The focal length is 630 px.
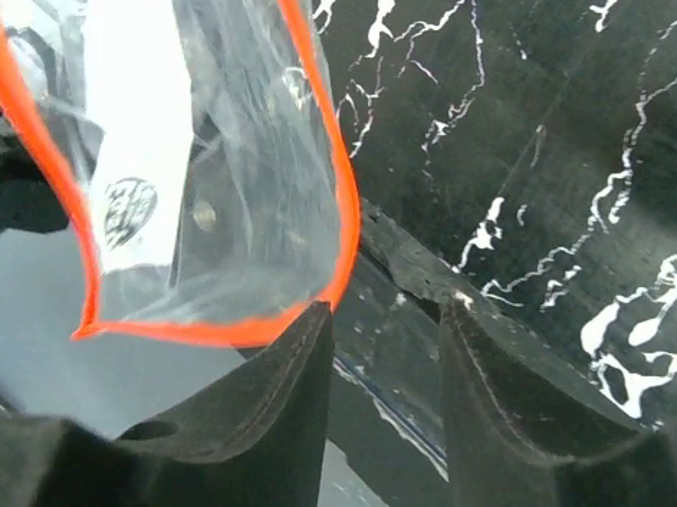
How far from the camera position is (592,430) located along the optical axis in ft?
0.24

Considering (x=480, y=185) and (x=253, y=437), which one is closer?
(x=253, y=437)

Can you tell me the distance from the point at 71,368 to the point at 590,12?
53.4cm

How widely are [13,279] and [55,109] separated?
49.9 centimetres

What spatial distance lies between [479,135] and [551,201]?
4.3cm

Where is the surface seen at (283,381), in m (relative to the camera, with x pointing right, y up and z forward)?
(-0.008, -0.019, 0.096)

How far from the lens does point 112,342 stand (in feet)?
1.74

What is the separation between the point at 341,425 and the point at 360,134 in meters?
0.17

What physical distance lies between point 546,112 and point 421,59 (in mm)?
65

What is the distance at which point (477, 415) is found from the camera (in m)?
0.08

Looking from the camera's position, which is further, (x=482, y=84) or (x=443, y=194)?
(x=443, y=194)

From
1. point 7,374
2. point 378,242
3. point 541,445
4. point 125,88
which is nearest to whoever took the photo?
point 541,445

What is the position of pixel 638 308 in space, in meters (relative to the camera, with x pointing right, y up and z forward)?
(0.121, -0.022, 0.242)

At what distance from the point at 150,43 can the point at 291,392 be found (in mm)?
134

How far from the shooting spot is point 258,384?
0.10 meters

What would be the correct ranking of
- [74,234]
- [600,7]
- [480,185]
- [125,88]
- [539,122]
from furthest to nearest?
[74,234] > [480,185] > [539,122] > [600,7] > [125,88]

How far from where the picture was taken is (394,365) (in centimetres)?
33.6

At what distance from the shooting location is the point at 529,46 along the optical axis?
0.24m

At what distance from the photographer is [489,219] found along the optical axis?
276mm

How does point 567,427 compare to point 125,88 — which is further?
point 125,88

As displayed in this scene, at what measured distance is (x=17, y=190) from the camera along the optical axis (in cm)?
32.7

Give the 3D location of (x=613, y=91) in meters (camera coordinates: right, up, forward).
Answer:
(0.105, 0.062, 0.228)

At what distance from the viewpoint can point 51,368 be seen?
62.1cm
